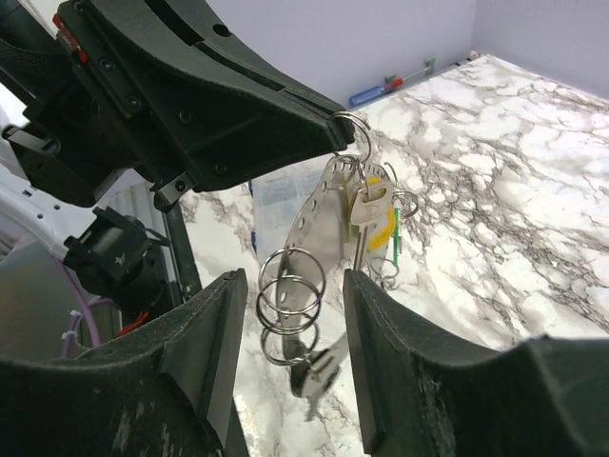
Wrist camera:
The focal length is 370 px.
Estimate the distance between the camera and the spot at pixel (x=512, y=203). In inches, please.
19.9 inches.
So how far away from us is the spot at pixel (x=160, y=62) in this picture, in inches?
6.1 inches.
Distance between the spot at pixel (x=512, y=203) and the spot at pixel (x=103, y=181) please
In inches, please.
19.3 inches.
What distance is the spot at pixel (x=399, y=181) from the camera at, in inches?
22.9 inches.
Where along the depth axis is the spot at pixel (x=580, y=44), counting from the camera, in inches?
24.4 inches.
